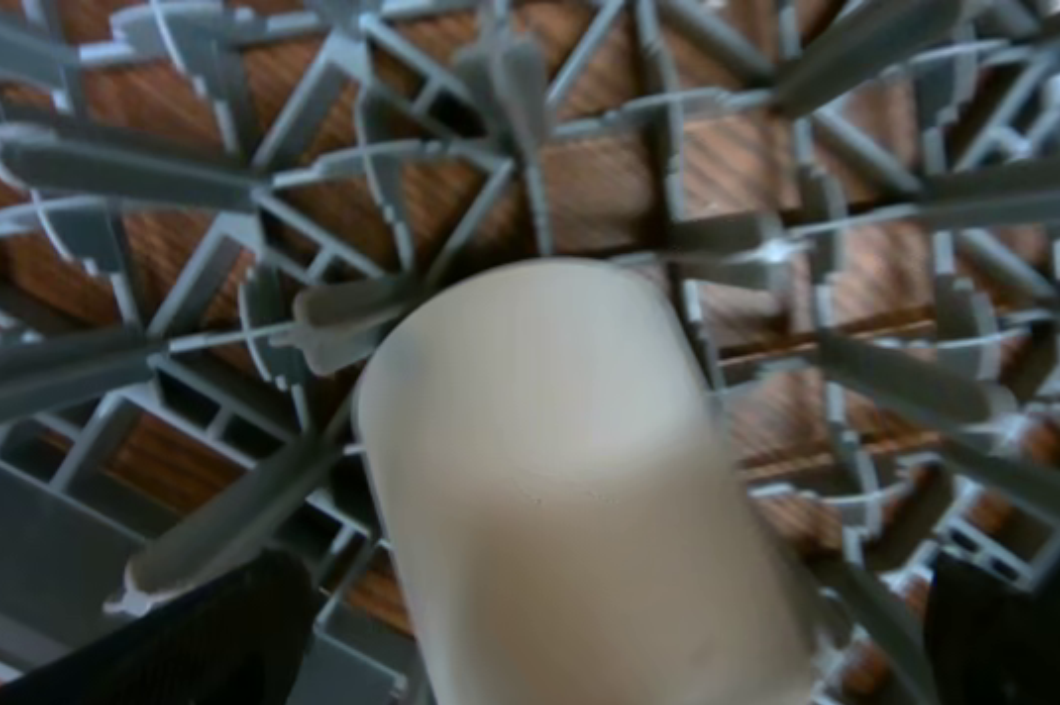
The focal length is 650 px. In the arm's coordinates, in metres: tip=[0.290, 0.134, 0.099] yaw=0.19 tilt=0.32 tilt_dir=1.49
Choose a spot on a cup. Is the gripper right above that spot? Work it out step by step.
Cup: at (563, 494)
Where the gripper would land: (615, 586)
Gap right in the picture ≈ -0.008 m
Gap up in the picture ≈ 0.011 m
Picture right, in the arm's axes = (cos(yaw), sin(yaw)) = (cos(0.19), sin(0.19)) = (0.982, 0.189)
Picture up, in the arm's axes = (-sin(yaw), cos(yaw)) = (-0.189, 0.982)
Move = gap right · picture right + gap up · picture up = -0.008 · (0.982, 0.189) + 0.011 · (-0.189, 0.982) = (-0.010, 0.009) m
Goal = tip + move = (0.290, 0.134) + (-0.010, 0.009) = (0.280, 0.143) m
Length of the move = √((-0.010)² + 0.009²) = 0.013 m
Lined up (within 0.02 m)? 0.013 < 0.02, so yes
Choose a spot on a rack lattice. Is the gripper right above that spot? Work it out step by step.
Rack lattice: at (938, 199)
Where the gripper would land: (615, 586)
Gap right in the picture ≈ 0.091 m
Gap up in the picture ≈ 0.065 m
Picture right, in the arm's axes = (cos(yaw), sin(yaw)) = (cos(0.19), sin(0.19)) = (0.982, 0.189)
Picture up, in the arm's axes = (-sin(yaw), cos(yaw)) = (-0.189, 0.982)
Move = gap right · picture right + gap up · picture up = 0.091 · (0.982, 0.189) + 0.065 · (-0.189, 0.982) = (0.077, 0.081) m
Goal = tip + move = (0.290, 0.134) + (0.077, 0.081) = (0.367, 0.215) m
Length of the move = √(0.077² + 0.081²) = 0.112 m
Lined up (within 0.02 m)? 0.112 ≥ 0.02, so no
